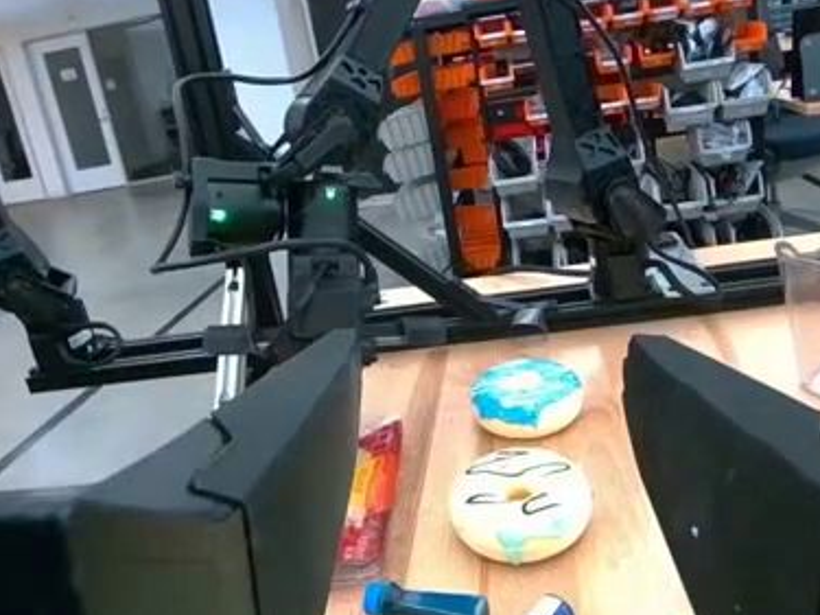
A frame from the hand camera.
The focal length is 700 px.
Query: how much further forward from the jaw tips to the red food packet located at <381, 441>
Measure in mm.
Result: approx. 346 millimetres
Query: Up or down, and how much, to bring the fingers in line with the red food packet located at <381, 441> in the wrist camera picture (mm)?
Result: down 277 millimetres
Query: The red food packet located at <381, 441>: left or right of the hand?
Result: left
